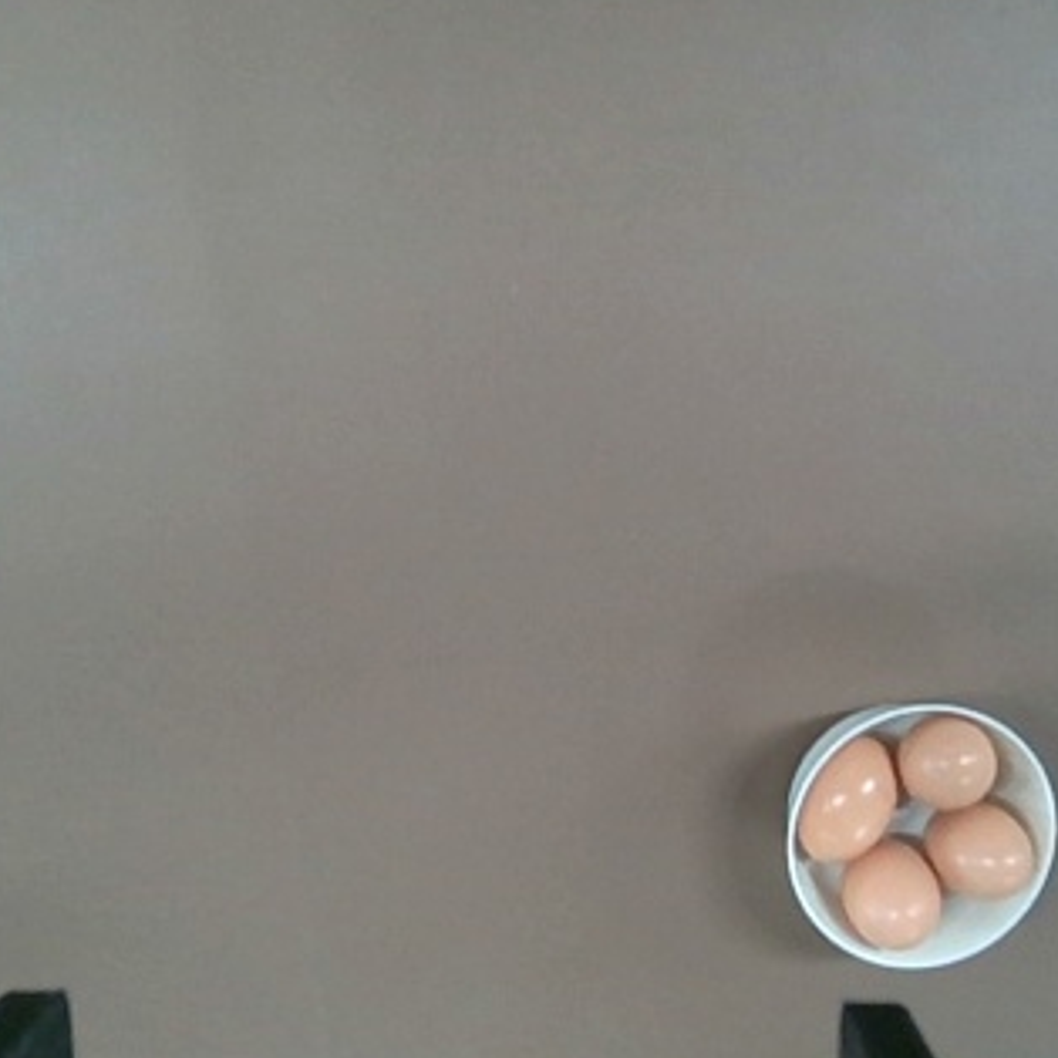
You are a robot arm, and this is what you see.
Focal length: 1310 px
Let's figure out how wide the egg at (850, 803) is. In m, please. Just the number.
0.037
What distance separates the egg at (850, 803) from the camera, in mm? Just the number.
556
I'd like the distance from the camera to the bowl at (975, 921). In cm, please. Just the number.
57.3
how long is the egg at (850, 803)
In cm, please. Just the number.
5.7
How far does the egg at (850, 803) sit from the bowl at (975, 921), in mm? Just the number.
83
